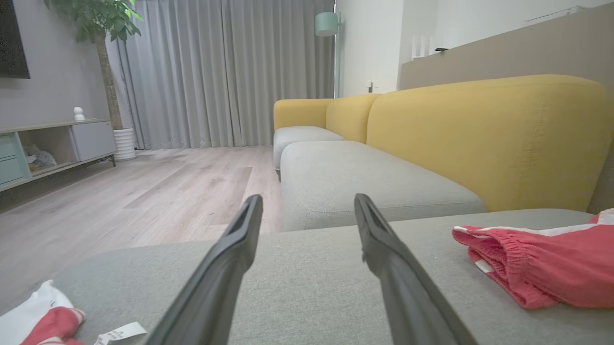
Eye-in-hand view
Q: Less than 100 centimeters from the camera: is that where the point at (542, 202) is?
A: yep
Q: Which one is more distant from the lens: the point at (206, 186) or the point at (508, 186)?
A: point at (206, 186)
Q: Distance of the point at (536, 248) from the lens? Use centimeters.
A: 24.5
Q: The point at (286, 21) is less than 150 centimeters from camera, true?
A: nope
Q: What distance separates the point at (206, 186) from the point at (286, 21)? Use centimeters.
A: 267.4
